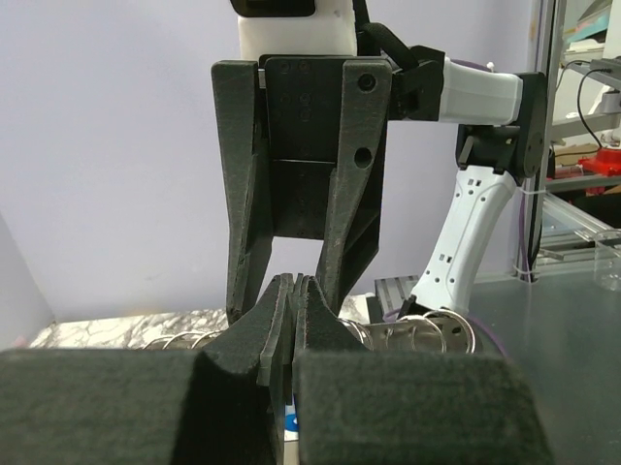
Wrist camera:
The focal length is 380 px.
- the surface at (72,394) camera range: 3 centimetres
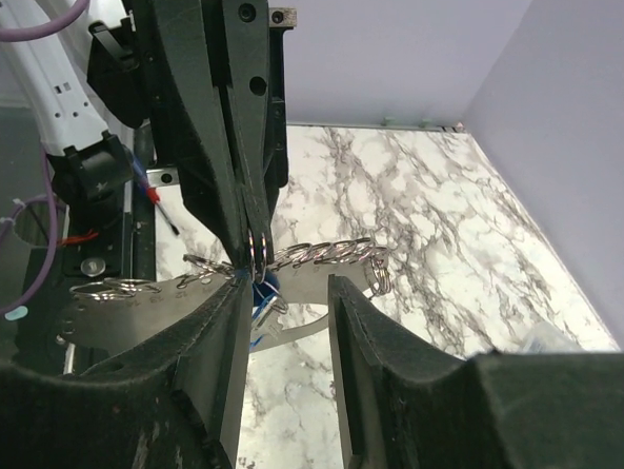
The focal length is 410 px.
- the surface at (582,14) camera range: 72 centimetres
